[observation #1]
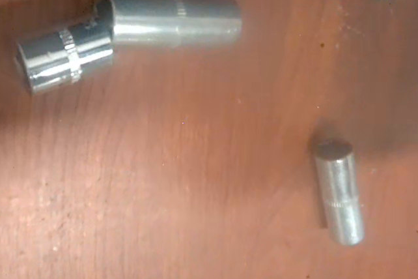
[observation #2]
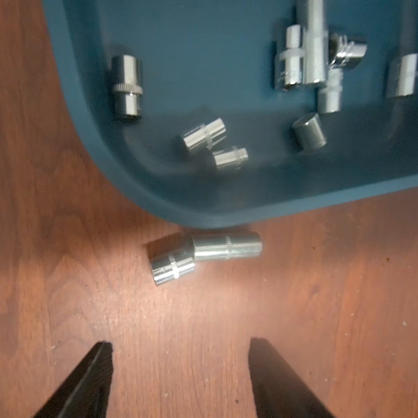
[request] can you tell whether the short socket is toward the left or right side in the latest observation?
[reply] left
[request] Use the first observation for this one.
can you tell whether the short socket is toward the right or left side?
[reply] left
